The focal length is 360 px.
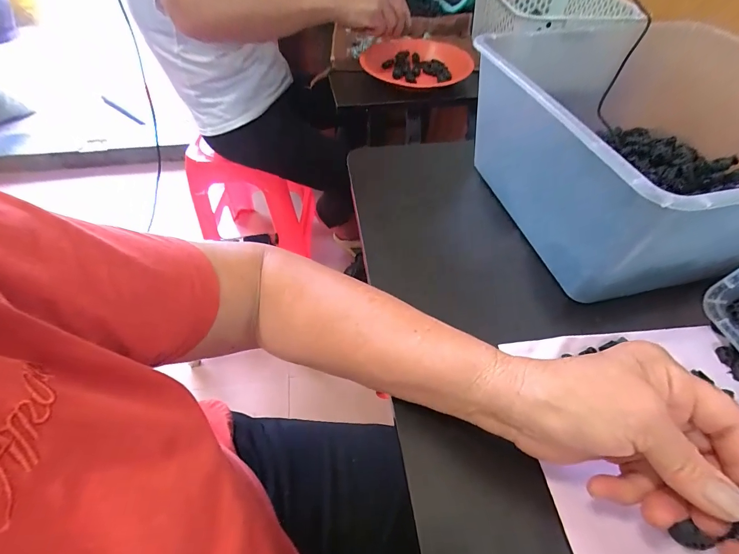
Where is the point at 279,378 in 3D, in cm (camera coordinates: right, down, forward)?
(-26.9, 30.4, 108.6)

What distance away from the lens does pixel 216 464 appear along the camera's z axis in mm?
221

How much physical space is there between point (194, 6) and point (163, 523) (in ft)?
2.202

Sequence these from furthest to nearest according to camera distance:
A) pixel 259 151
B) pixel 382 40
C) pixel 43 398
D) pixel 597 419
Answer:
pixel 259 151 → pixel 382 40 → pixel 597 419 → pixel 43 398

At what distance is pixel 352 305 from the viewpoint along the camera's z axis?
10.64 inches

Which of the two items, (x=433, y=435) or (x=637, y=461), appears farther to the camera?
(x=433, y=435)

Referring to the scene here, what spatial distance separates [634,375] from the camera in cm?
19.0

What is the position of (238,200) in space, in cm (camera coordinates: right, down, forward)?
(-51.4, -30.1, 143.5)

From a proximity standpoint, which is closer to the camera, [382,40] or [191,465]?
[191,465]

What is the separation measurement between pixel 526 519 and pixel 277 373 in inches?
35.84

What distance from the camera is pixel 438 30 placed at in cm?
86.4

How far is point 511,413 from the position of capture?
0.688 feet

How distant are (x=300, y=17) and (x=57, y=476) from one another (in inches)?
25.37

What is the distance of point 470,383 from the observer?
223mm

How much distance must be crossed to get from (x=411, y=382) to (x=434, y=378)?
0.061 ft

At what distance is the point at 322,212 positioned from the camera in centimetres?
120.1

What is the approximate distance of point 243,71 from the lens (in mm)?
857

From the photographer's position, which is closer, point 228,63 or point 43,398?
point 43,398

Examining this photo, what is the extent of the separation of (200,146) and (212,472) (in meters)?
0.986

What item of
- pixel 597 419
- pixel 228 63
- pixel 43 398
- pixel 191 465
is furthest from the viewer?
pixel 228 63

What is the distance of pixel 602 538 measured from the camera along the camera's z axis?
22.8 centimetres

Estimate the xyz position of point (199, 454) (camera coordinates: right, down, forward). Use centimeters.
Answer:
(-10.0, 10.4, 21.4)

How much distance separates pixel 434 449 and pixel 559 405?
131 millimetres
